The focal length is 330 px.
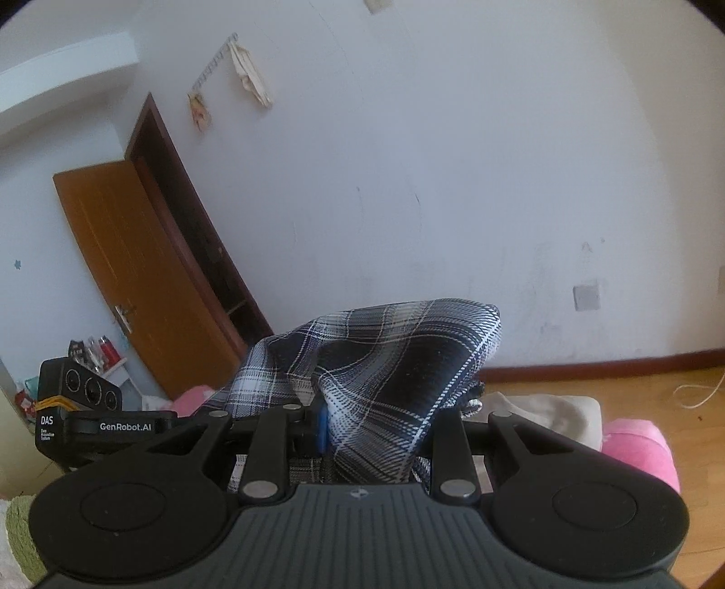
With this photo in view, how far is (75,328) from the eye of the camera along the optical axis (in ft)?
5.443

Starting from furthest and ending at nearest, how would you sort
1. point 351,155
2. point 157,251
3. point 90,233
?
point 157,251 > point 90,233 > point 351,155

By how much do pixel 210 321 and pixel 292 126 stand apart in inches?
72.03

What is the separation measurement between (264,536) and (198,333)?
99.26 inches

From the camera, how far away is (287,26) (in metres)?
0.773

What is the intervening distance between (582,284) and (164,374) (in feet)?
7.487

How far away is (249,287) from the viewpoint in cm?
172.9

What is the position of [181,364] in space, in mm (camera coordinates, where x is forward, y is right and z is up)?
(2069, -1230, -389)

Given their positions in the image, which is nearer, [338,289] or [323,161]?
[323,161]

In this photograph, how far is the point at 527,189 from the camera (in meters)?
0.729

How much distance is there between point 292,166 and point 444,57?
0.656 m

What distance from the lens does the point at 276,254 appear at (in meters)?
1.431

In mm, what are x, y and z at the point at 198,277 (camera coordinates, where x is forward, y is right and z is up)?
(2401, -1248, 236)

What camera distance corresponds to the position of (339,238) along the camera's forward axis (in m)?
1.181

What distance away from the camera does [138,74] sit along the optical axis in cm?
126.7

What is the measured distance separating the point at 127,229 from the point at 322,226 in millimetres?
1621

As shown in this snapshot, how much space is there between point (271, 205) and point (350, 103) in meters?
0.565

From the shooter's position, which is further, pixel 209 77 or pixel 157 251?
pixel 157 251

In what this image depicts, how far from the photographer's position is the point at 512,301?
932mm

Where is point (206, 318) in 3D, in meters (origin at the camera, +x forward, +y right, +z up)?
(2.388, -1.168, -0.082)

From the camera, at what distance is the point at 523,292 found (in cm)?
89.6

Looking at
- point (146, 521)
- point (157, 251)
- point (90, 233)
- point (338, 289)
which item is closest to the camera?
point (146, 521)
